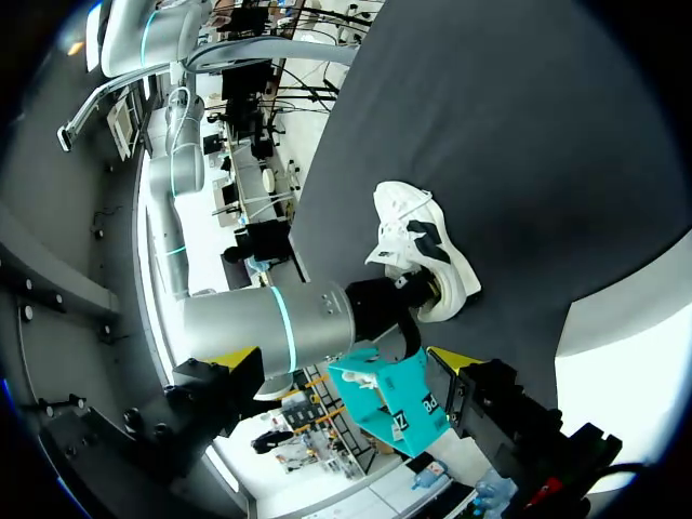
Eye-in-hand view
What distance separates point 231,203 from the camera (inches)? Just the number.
128
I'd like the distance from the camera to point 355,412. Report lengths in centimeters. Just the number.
78
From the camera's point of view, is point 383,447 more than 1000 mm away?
Yes
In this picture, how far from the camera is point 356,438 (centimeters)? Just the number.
295
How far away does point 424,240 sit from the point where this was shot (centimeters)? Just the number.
36
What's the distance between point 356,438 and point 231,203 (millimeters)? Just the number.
4320
